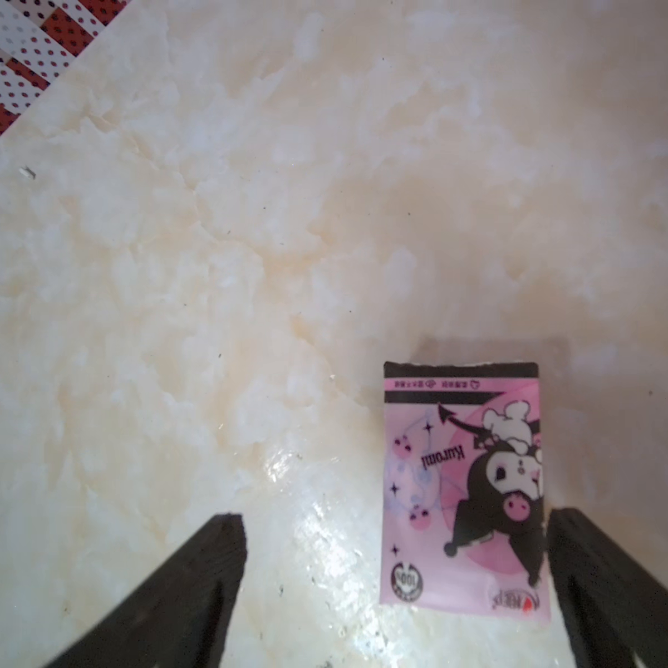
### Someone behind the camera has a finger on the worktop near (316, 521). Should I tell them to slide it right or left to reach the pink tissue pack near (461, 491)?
right

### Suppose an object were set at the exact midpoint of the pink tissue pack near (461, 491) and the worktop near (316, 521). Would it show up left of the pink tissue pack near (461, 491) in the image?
yes

